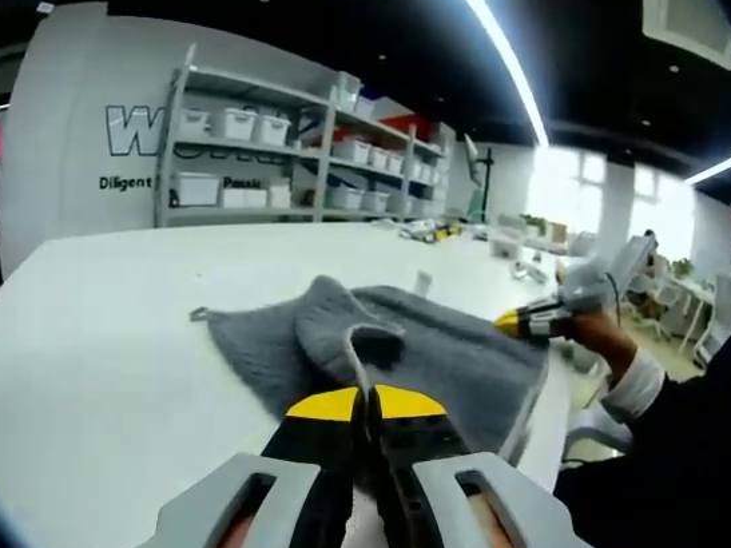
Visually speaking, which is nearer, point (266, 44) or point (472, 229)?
point (472, 229)

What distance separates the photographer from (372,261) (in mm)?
767

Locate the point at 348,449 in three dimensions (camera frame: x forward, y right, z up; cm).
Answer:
(6.9, -0.5, -4.9)

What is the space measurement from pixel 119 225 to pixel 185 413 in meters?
2.658

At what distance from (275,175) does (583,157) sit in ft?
18.143

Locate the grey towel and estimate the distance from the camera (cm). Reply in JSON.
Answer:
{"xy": [456, 350], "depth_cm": 31.7}

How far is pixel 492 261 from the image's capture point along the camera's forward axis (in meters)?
1.017

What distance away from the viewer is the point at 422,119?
478.0cm

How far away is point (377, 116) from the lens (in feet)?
13.413

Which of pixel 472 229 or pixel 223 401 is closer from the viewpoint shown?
pixel 223 401

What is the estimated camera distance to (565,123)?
3637mm

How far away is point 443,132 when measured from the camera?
4.817 metres

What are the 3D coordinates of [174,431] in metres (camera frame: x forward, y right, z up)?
(0.155, -0.144, -0.122)

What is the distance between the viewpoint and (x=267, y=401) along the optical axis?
214 mm

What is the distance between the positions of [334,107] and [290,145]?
2.151 ft

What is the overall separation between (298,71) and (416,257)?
3.172 metres

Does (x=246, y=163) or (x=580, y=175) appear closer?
(x=246, y=163)

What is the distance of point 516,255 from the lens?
44.77 inches
